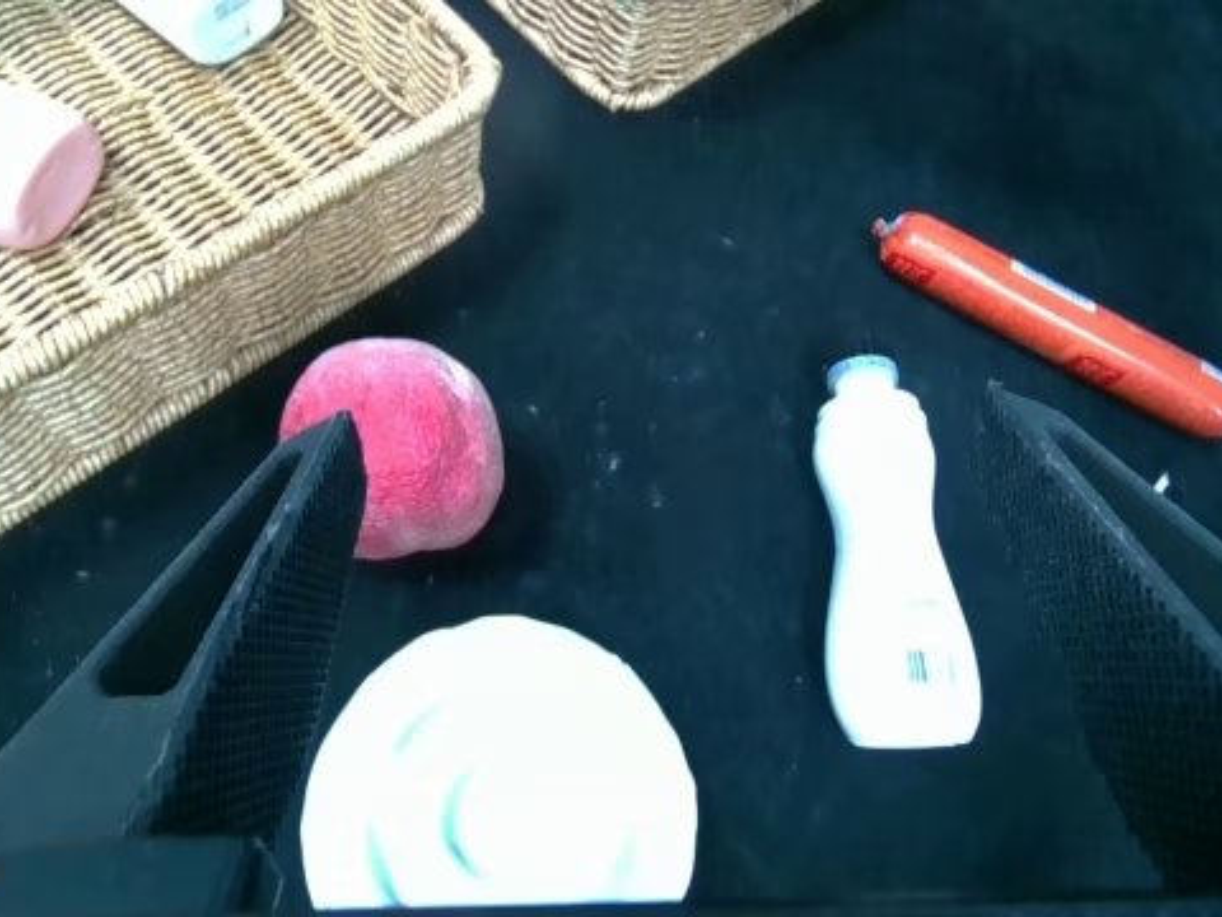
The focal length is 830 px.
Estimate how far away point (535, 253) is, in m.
0.333
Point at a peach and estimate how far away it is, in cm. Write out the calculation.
Pixel: (400, 447)
Edge pixels: (337, 346), (467, 541)
Apparent size = √((467 - 337)² + (541 - 346)²) = 234 px
True size ≈ 6.8 cm
Distance from the camera = focal length · true size / apparent size = 830 · 6.8 / 234 = 24.1 cm
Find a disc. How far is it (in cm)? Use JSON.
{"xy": [495, 780], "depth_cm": 23.4}
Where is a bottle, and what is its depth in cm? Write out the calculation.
Pixel: (892, 587)
Edge pixels: (839, 361), (916, 746)
Apparent size = √((916 - 839)² + (746 - 361)²) = 393 px
True size ≈ 13.8 cm
Distance from the camera = focal length · true size / apparent size = 830 · 13.8 / 393 = 29.1 cm
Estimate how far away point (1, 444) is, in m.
0.230
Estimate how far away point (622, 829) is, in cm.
22.4
